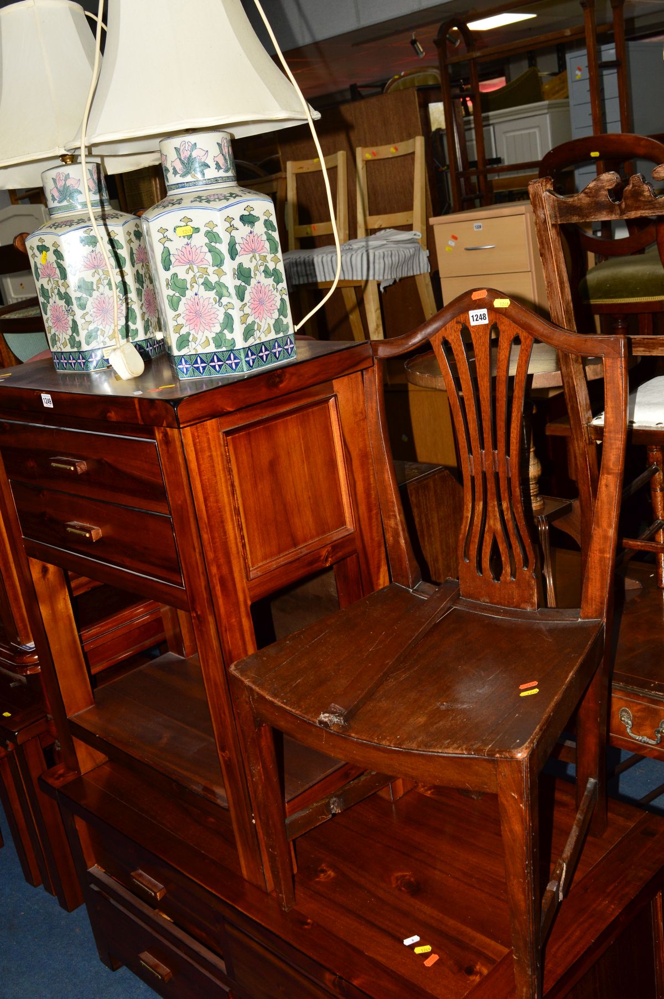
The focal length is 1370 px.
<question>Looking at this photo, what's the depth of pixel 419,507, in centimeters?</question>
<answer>Around 254.4 centimeters.</answer>
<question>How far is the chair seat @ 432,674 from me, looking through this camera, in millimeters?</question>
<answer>Around 1850 millimeters.</answer>
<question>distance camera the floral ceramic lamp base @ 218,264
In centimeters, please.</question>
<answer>Around 184.5 centimeters.</answer>
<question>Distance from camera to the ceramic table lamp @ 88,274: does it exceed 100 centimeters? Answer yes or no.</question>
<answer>Yes.</answer>
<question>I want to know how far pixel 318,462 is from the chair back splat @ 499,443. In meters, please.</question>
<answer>Around 0.265 meters.</answer>
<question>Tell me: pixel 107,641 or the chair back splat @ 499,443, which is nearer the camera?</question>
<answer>The chair back splat @ 499,443.</answer>
